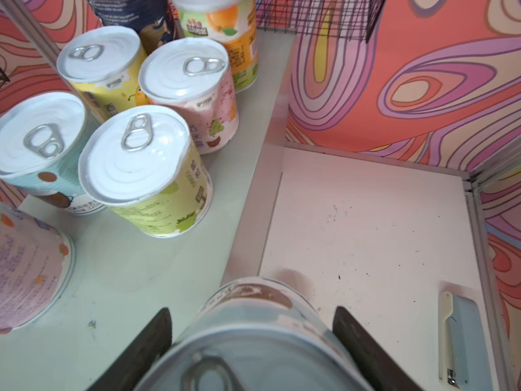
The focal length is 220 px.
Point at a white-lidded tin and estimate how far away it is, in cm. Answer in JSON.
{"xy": [186, 80], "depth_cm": 17.5}
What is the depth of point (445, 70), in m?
0.420
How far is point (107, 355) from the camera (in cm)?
14.9
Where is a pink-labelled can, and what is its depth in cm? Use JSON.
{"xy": [10, 255], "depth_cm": 13.5}
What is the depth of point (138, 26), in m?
0.218
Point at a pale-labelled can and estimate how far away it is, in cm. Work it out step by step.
Position in the image: (143, 173)
Endpoints: (121, 216), (185, 121)
Size in the image = √((185 − 121)² + (216 − 121)²) = 115 px
True size ≈ 7.2 cm
Distance from the camera = focal length × true size / size in the image = 220 × 7.2 / 115 = 13.8 cm
